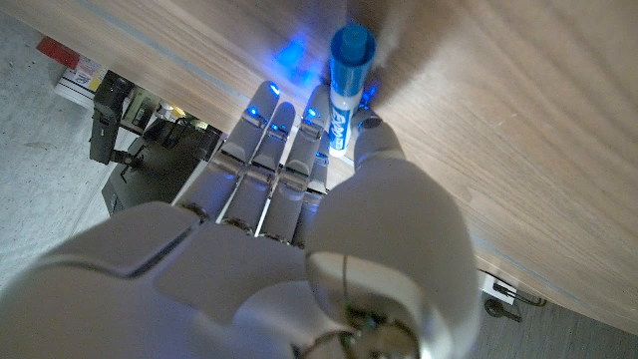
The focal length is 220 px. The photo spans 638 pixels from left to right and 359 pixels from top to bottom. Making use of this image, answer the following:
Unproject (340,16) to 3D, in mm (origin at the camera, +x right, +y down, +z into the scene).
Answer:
(10, -61, 87)

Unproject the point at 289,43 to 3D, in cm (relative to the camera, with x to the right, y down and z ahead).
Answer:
(-1.3, -6.8, 11.5)

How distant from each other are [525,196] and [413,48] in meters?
0.144

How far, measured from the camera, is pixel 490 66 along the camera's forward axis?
78mm

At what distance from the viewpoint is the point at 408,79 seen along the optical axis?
0.102m

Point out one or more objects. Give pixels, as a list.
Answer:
- blue cap (343, 81)
- wooden table (527, 130)

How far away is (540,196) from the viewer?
14.7cm

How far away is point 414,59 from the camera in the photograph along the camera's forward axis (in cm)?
9.0

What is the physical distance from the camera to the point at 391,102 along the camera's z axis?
12.3cm

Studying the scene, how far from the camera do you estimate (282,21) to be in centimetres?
10.4

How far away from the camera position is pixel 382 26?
0.083 meters

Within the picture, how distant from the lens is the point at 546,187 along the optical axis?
0.444 ft
